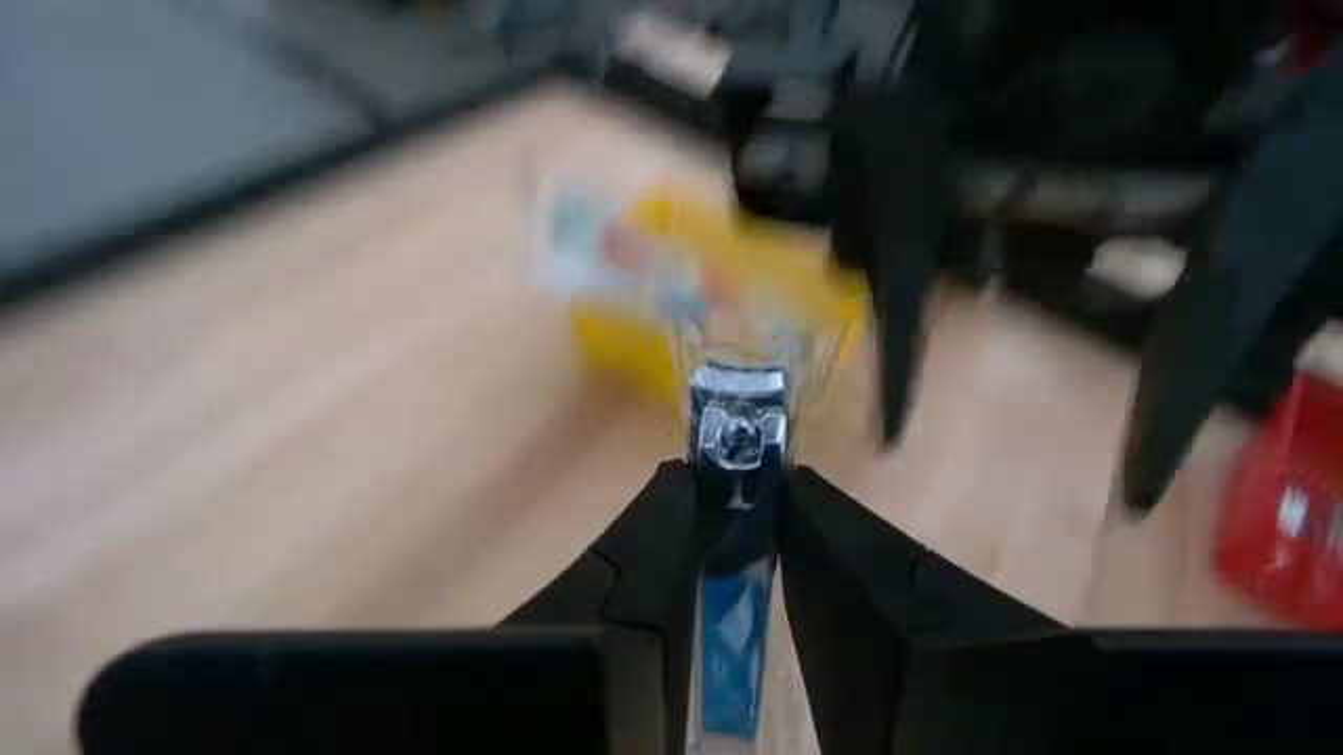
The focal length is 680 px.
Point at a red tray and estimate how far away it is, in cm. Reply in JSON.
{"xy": [1281, 535], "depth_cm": 33.6}
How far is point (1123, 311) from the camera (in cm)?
48.1
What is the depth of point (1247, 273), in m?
0.118
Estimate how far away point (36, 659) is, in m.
0.232
